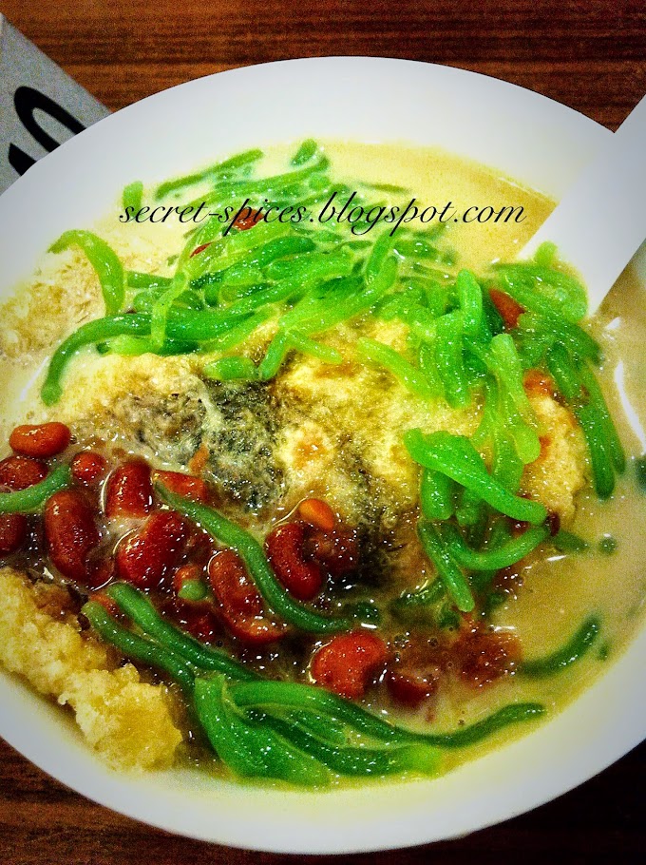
Any idea how wide the red kidney bean at <70, 533> is? Answer in centimeters. Digits only.
1.0
How long do you think the red kidney bean at <70, 533> is? Answer in centimeters. Digits only.
1.7
Depth reading at the red kidney bean at <70, 533>? Answer in centimeters. Digits only.
17.6
